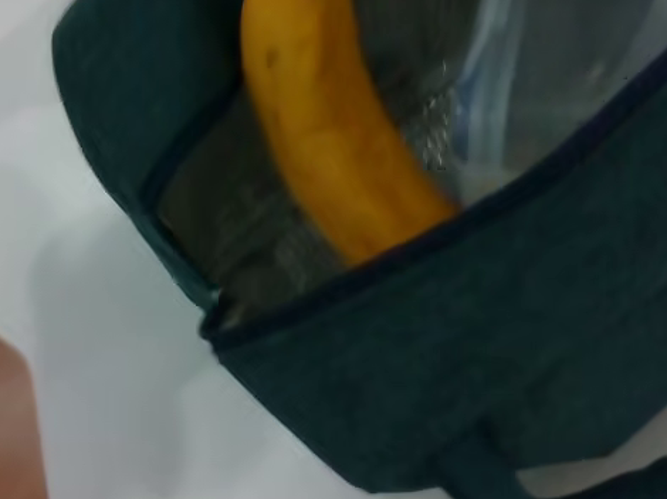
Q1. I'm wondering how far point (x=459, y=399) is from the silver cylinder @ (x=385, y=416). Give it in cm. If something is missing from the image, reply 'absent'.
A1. absent

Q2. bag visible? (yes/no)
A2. Yes.

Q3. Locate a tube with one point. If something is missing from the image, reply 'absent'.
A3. absent

